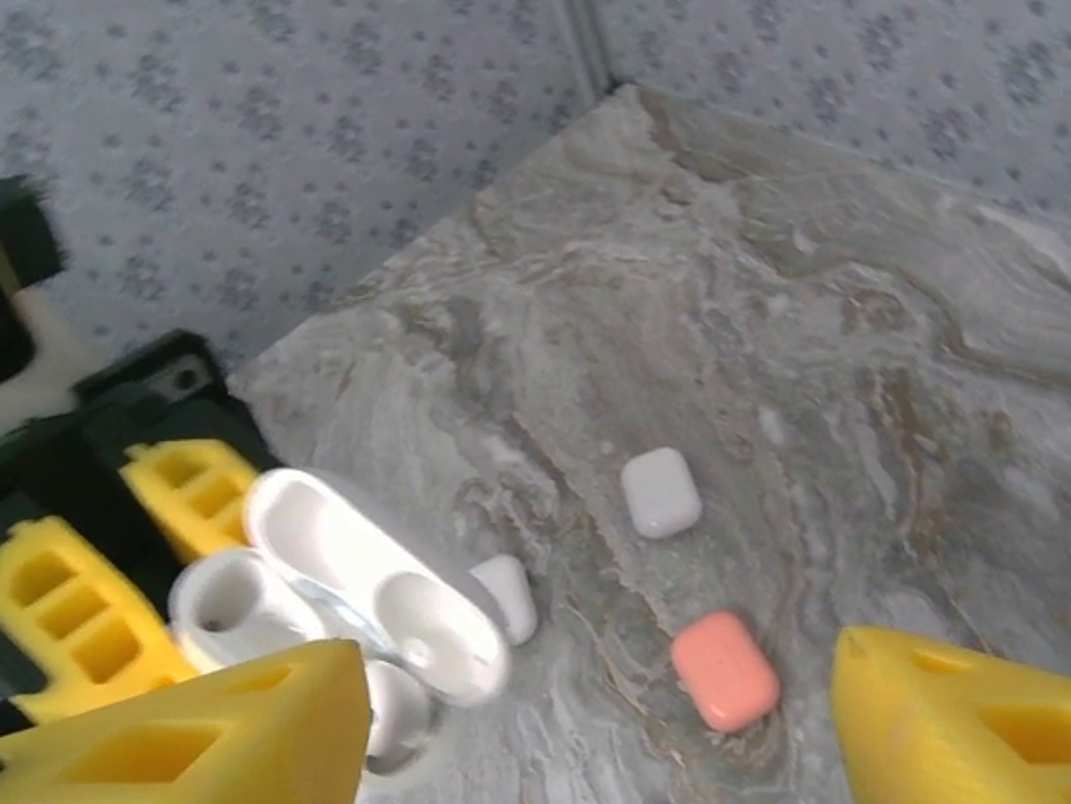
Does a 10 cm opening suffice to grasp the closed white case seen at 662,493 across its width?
yes
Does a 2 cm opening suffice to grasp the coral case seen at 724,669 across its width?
no
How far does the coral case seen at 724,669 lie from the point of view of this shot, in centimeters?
Roughly 40.0 cm.
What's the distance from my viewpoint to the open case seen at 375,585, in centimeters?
Estimated at 14.4 cm.
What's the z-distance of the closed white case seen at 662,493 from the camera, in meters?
About 0.481 m.
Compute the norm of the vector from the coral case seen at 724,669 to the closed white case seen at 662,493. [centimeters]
11.7 cm or so.
